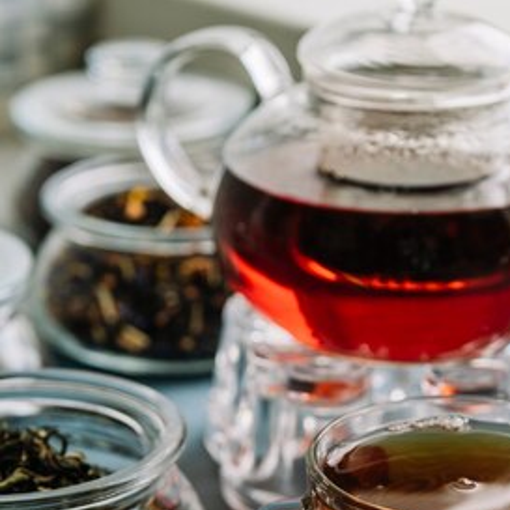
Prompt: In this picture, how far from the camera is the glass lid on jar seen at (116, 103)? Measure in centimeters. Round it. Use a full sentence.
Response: The glass lid on jar seen at (116, 103) appears at a camera distance of 124 centimeters.

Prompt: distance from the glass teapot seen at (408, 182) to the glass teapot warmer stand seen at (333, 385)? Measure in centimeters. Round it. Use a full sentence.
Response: The actual distance between the glass teapot seen at (408, 182) and the glass teapot warmer stand seen at (333, 385) is close to 9 centimeters.

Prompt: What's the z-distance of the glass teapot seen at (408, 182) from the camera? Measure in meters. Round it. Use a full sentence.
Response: The depth of the glass teapot seen at (408, 182) is 0.93 meters.

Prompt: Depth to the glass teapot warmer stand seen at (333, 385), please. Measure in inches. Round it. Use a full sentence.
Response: The glass teapot warmer stand seen at (333, 385) has a depth from the camera of 39 inches.

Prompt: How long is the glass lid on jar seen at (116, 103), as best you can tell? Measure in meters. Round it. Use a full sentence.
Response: The longest side of the glass lid on jar seen at (116, 103) is approximately 0.10 meters.

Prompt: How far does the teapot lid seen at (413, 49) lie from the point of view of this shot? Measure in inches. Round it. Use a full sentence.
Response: From where the picture was taken, the teapot lid seen at (413, 49) is about 37 inches away.

